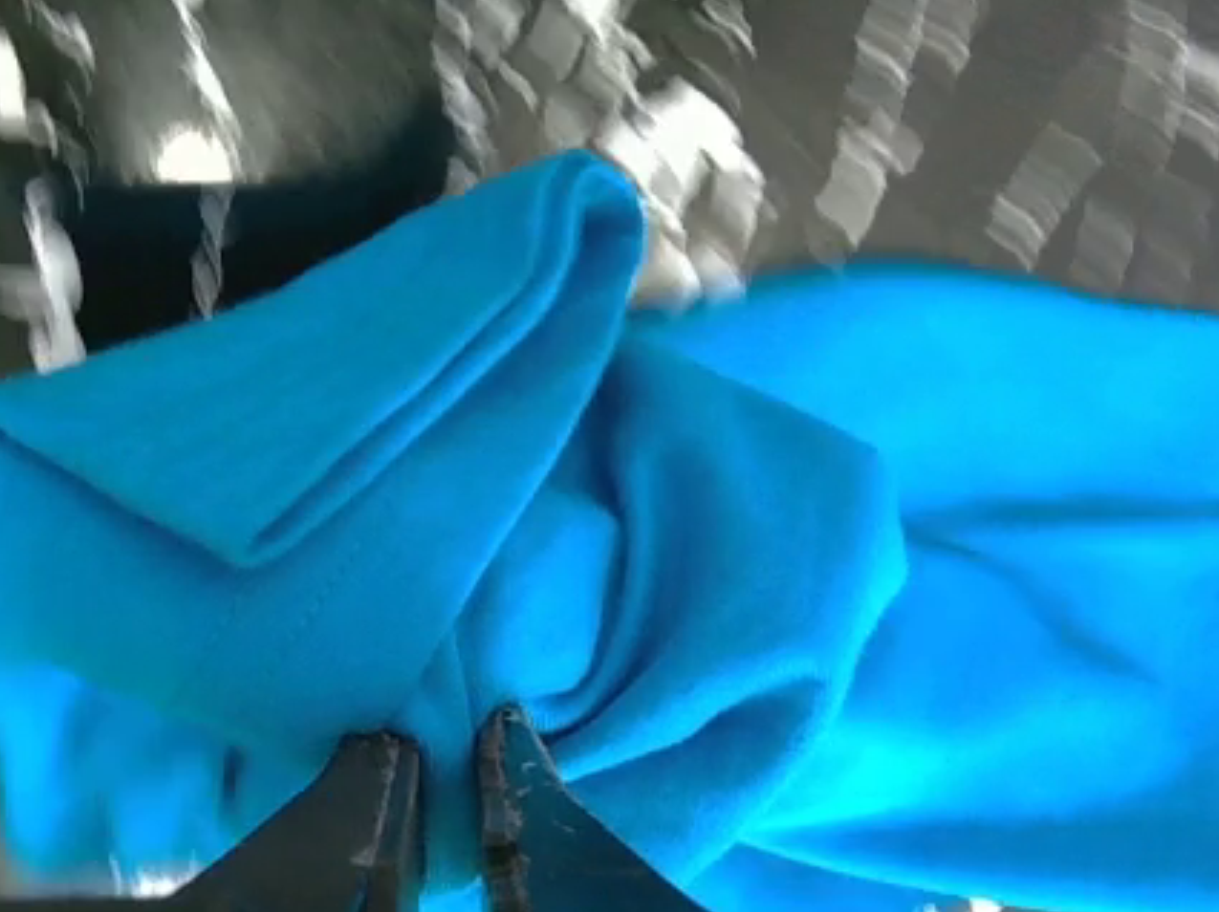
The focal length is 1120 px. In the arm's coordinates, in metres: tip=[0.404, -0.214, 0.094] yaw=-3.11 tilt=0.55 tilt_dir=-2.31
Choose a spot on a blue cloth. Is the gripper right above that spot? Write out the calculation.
Blue cloth: pixel (945, 603)
Where the gripper would land: (454, 717)
Offset right in the image ≈ 0.156 m
Offset up in the image ≈ -0.047 m, after correcting for the viewing angle (in raw pixels, the point is above the landing spot)
Image right, in the arm's axes = (cos(yaw), sin(yaw)) = (cos(-3.11), sin(-3.11)) = (-1.000, -0.032)
Image up, in the arm's axes = (-sin(yaw), cos(yaw)) = (0.032, -1.000)
Move = offset right × image right + offset up × image up = 0.156 × (-1.000, -0.032) + (-0.047) × (0.032, -1.000) = (-0.158, 0.042) m
Target = tip + move = (0.404, -0.214) + (-0.158, 0.042) = (0.246, -0.172) m
Length of the move = √((-0.158)² + 0.042²) = 0.163 m
Lined up (within 0.02 m)? 0.163 ≥ 0.02, so no
